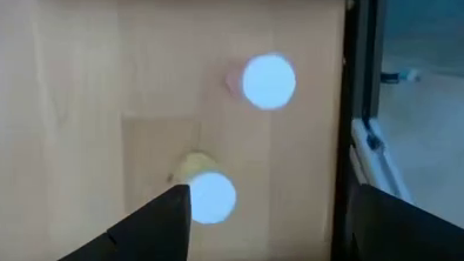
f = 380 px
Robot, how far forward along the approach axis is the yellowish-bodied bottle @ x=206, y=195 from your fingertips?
6.9 cm
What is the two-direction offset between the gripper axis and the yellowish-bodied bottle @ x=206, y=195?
2.4 cm left / 3.5 cm down
